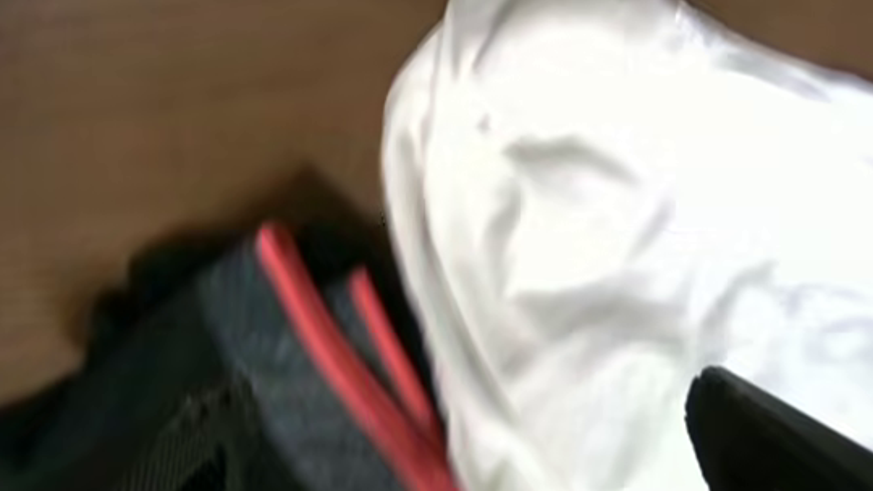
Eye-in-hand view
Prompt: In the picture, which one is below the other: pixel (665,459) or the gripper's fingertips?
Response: Pixel (665,459)

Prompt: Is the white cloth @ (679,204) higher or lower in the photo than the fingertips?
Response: Higher

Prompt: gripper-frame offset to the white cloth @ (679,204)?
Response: 11.4 centimetres to the right / 5.1 centimetres down / 18.7 centimetres forward

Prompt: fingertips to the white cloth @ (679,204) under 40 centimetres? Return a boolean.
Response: True

